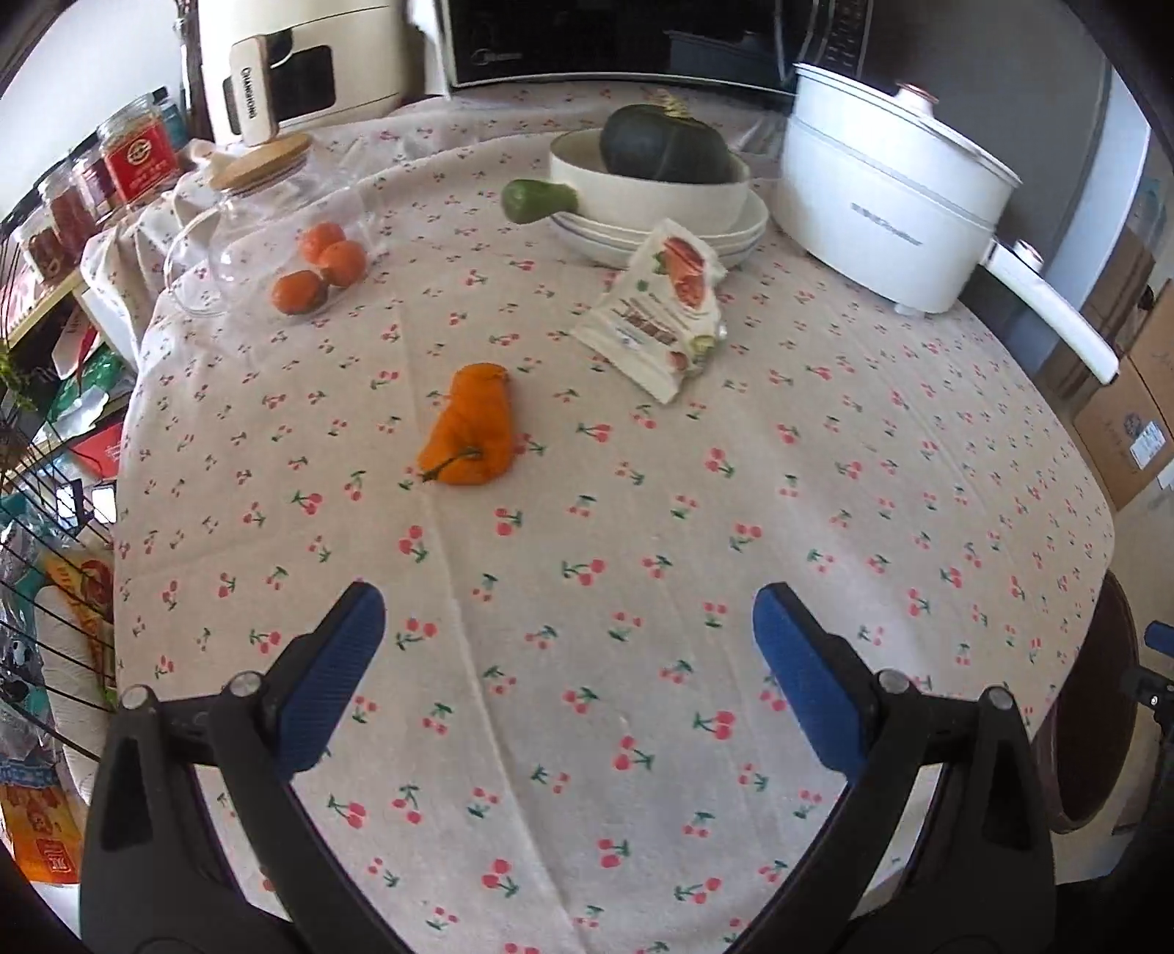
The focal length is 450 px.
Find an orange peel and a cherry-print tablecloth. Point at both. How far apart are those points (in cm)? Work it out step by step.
Orange peel: pixel (469, 430), depth ≈ 19.7 cm
Cherry-print tablecloth: pixel (660, 514), depth ≈ 20.3 cm
Gap in the image plane ≈ 9.4 cm
Depth gap = 20.3 - 19.7 = 0.6 cm
Total distance = sqrt(gap in the image plane^2 + depth gap^2) = sqrt(9.4^2 + 0.6^2) = 9.4 cm
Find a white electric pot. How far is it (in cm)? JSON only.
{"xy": [888, 197], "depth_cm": 23.1}
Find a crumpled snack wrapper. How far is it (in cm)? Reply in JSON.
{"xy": [656, 312], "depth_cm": 25.3}
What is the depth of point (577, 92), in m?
0.330
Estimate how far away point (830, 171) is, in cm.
25.8
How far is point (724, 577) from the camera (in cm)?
18.6
